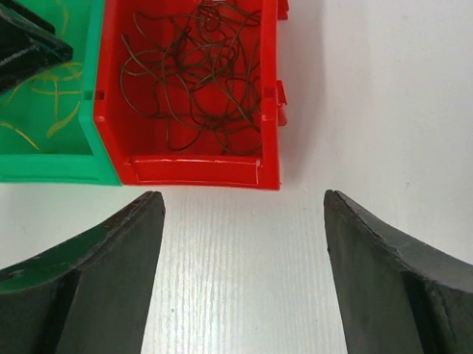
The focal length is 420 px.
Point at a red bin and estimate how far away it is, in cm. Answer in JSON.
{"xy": [189, 94], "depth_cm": 33.8}
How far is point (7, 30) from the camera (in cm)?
24.6
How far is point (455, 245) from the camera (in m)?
0.291
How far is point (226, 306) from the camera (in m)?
0.315
